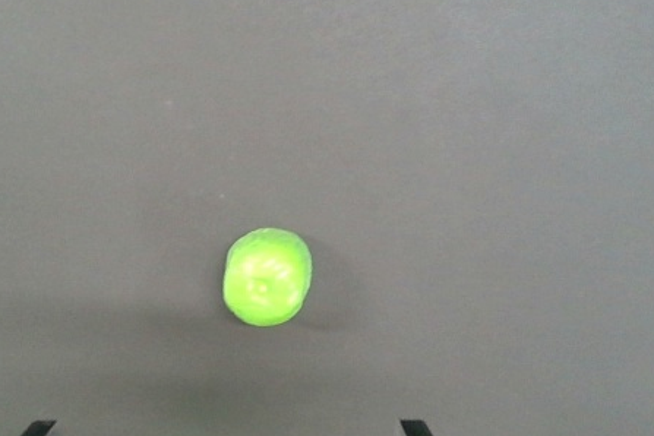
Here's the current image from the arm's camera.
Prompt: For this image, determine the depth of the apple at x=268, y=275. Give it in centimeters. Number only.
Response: 41.1

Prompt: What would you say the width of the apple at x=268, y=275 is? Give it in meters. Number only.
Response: 0.067

